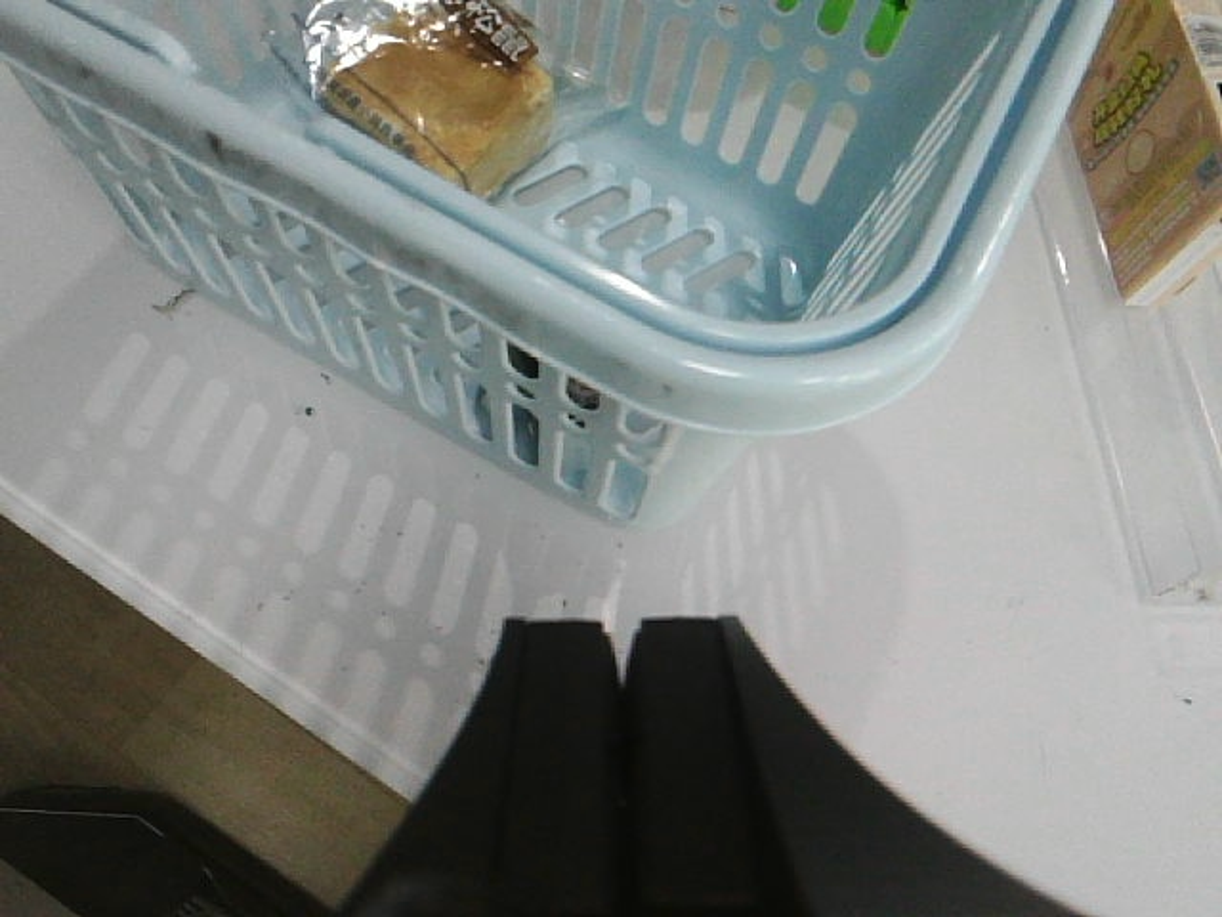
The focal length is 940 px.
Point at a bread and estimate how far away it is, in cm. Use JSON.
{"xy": [468, 113], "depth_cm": 37.6}
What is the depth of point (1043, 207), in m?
0.46
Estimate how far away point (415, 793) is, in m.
0.32
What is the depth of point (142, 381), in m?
0.37
